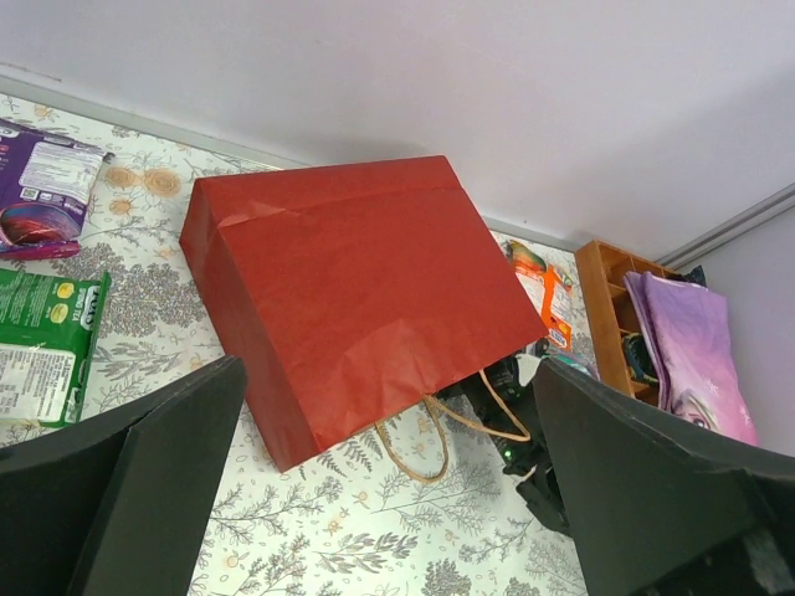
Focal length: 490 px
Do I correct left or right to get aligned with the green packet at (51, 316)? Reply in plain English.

The answer is left.

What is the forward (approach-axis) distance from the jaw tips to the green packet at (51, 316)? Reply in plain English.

Roughly 172 millimeters ahead of the tips.

